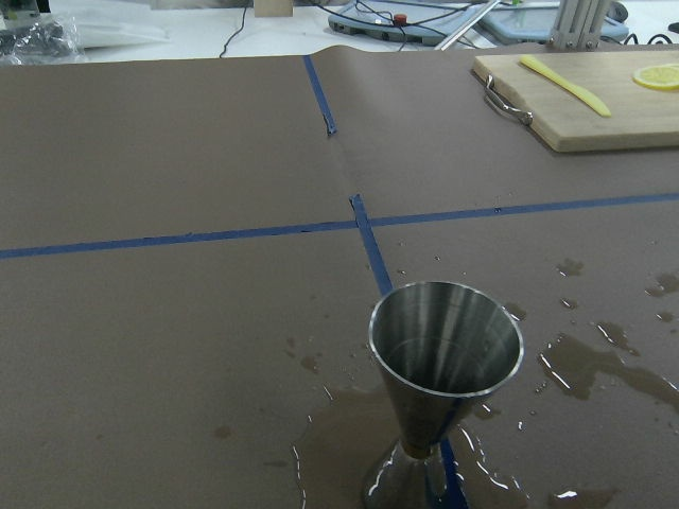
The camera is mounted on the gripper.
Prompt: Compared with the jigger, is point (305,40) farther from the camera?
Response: yep

